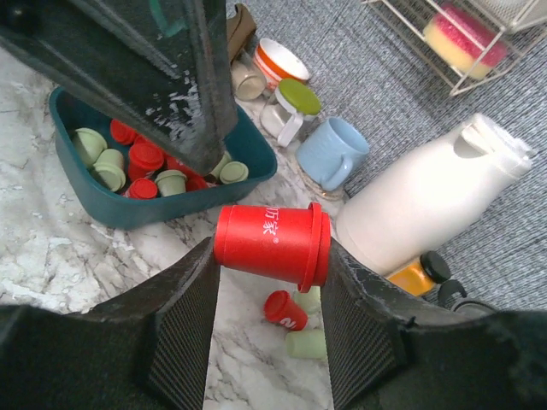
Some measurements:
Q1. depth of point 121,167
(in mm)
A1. 351mm

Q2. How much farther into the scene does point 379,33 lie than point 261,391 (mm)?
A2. 257mm

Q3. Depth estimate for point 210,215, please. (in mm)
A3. 419mm

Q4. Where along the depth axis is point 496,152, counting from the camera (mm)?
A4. 376mm

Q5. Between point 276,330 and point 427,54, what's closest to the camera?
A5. point 276,330

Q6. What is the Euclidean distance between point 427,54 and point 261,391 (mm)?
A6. 536mm

